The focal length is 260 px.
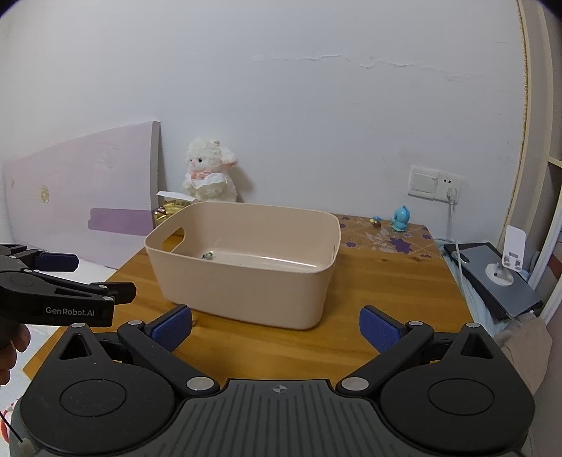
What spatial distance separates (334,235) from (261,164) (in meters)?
0.402

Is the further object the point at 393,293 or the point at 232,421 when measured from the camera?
the point at 393,293

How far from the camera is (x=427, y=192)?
66.4cm

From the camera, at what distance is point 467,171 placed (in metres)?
0.604

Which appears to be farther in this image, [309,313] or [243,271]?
[309,313]

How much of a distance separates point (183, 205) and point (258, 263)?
10.69 inches

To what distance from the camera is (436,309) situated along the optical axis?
0.403 metres

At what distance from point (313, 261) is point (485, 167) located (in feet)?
2.018

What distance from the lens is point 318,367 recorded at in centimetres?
31.8

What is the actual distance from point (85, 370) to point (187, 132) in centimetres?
81.6

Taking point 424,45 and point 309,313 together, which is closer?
point 309,313

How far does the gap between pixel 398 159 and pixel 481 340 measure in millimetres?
690

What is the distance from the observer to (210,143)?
652 millimetres

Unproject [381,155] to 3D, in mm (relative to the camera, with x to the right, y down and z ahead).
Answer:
(282, -253, 652)

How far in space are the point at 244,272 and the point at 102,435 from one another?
0.938ft

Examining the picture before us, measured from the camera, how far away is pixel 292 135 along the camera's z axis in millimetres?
681

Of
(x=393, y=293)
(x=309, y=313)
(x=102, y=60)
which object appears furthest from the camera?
(x=102, y=60)

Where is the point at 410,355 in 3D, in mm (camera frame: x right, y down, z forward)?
(40, 33, 69)

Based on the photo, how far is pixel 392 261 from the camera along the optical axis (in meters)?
0.539

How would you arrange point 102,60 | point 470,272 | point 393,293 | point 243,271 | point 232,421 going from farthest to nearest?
point 102,60 → point 470,272 → point 393,293 → point 243,271 → point 232,421

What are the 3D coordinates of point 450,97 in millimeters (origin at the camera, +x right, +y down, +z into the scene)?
(468, -412, 518)

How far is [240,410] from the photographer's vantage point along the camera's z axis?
0.049 metres

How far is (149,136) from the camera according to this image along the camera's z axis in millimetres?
704
